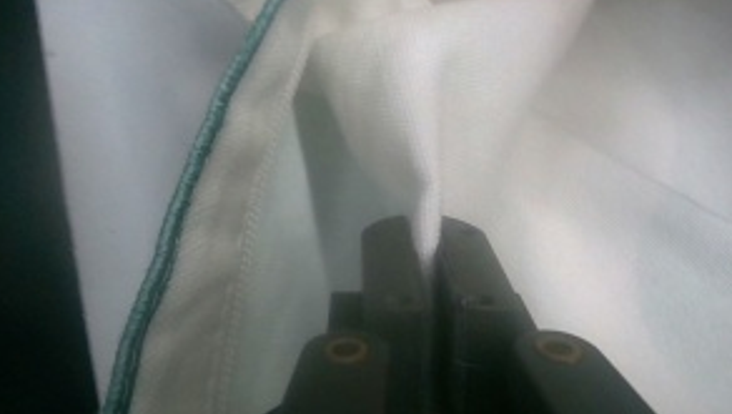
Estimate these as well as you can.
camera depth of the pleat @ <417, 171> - 10.5 centimeters.
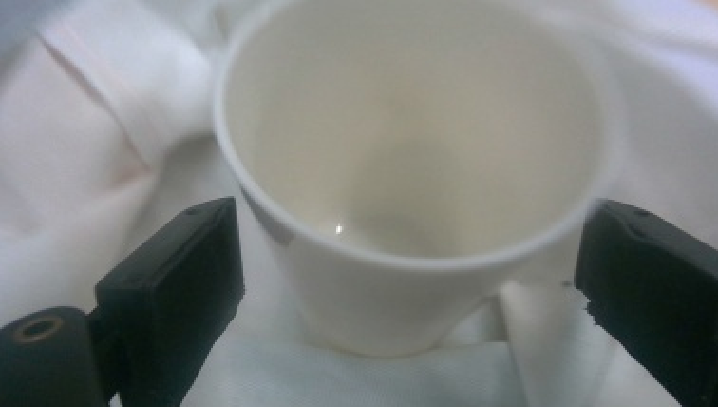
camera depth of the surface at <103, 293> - 6.2 centimeters.
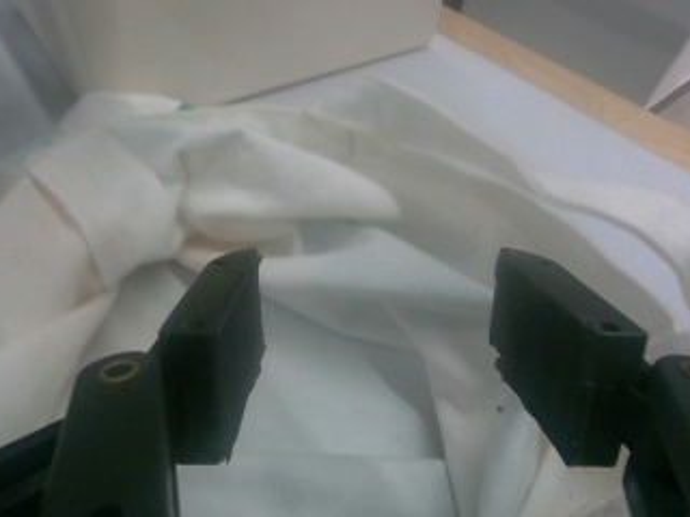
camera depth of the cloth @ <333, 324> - 20.1 centimeters.
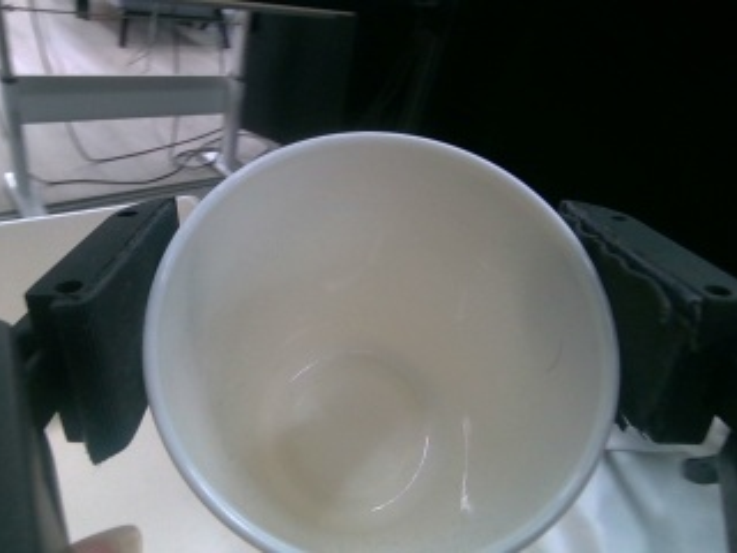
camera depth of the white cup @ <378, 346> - 12.9 centimeters.
